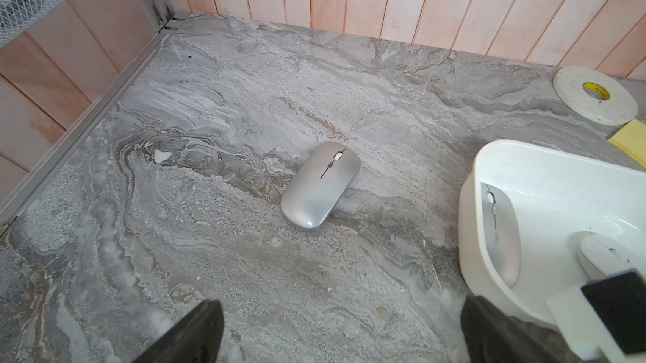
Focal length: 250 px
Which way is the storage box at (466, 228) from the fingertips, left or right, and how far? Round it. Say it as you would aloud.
right by twelve centimetres
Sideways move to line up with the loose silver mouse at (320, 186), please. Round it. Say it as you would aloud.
left by two centimetres
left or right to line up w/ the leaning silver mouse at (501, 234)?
right
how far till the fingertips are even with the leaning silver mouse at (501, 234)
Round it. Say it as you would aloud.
thirteen centimetres
